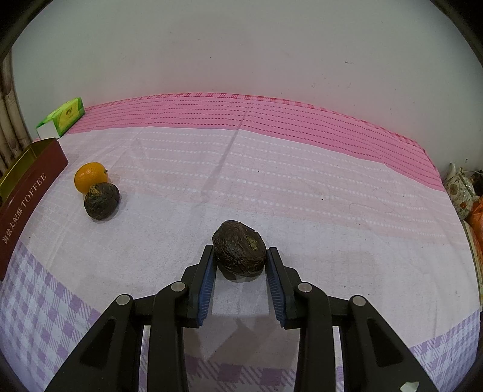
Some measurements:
Judging by the image, which way, down or up, should the dark wrinkled fruit at (238, 248) go to reach the small orange at (93, 173)? up
Going by the photo, to move the small orange at (93, 173) to where the dark wrinkled fruit at (238, 248) is, would you go right or left? right
Is the dark wrinkled fruit at (238, 248) too wide to fit between gripper fingers that open to 0.06 m? Write 1 for yes and 0 for no. 0
